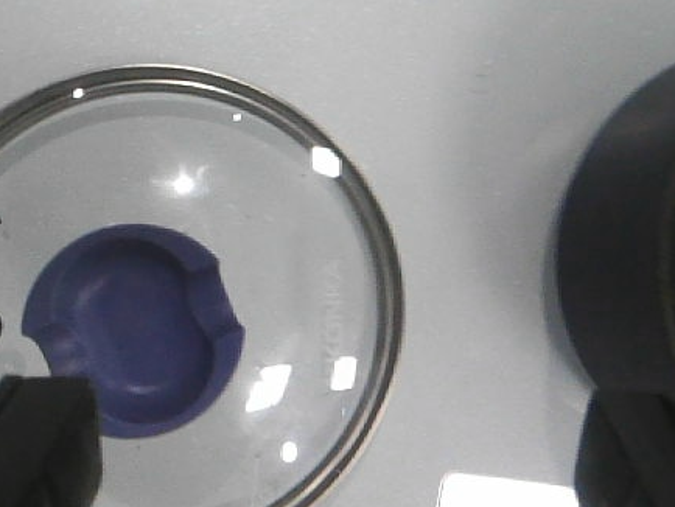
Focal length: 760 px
Q: How far is pixel (492, 249) from me, looking through this camera?
a) 48.9 centimetres
b) 28.7 centimetres
A: b
Q: Tell me the distance from the viewpoint to pixel (246, 174).
a) 39.7 centimetres
b) 27.6 centimetres
A: b
Q: Given pixel (223, 374) and pixel (56, 234), return the one closer to the camera.
a) pixel (56, 234)
b) pixel (223, 374)
A: b
Q: Depth of pixel (448, 266) from the viewer?
a) 14.9 centimetres
b) 28.5 centimetres
A: b
Q: How far off is pixel (450, 465) from pixel (492, 249)?
a) 5.6 centimetres
b) 8.2 centimetres
c) 3.9 centimetres
d) 11.9 centimetres
A: b
Q: What's the distance to pixel (302, 230) from the camera position?
a) 18.1 centimetres
b) 7.6 centimetres
c) 27.8 centimetres
d) 11.7 centimetres
A: c
Q: What is the true 3D distance from pixel (448, 266) to pixel (56, 234)?
a) 74.3 centimetres
b) 24.5 centimetres
c) 14.1 centimetres
d) 42.7 centimetres
A: c
Q: what's the real distance pixel (246, 174) to pixel (302, 230)
a) 2.8 centimetres
b) 1.7 centimetres
c) 1.0 centimetres
A: a
